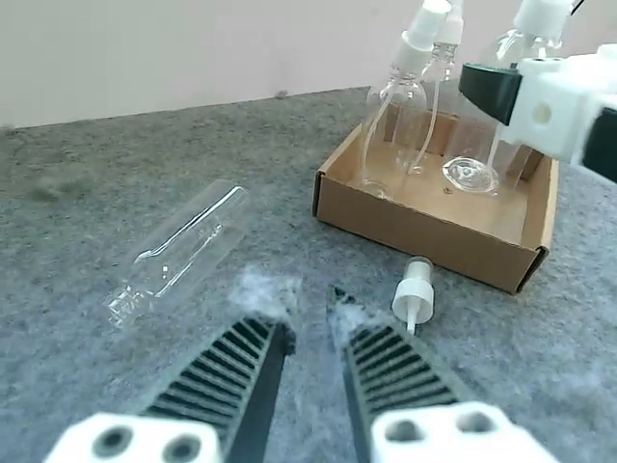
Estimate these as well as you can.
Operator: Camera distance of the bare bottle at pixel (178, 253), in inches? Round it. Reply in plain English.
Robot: The bare bottle at pixel (178, 253) lies at roughly 11 inches from the camera.
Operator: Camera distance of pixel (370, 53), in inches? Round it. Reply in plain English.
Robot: Pixel (370, 53) lies at roughly 20 inches from the camera.
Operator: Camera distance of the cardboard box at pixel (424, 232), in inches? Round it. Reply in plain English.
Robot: The cardboard box at pixel (424, 232) lies at roughly 11 inches from the camera.
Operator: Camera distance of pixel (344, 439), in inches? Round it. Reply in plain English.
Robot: Pixel (344, 439) lies at roughly 8 inches from the camera.
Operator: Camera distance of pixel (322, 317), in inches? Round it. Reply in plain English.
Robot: Pixel (322, 317) lies at roughly 10 inches from the camera.
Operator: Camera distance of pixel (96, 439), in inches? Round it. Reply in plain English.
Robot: Pixel (96, 439) lies at roughly 3 inches from the camera.
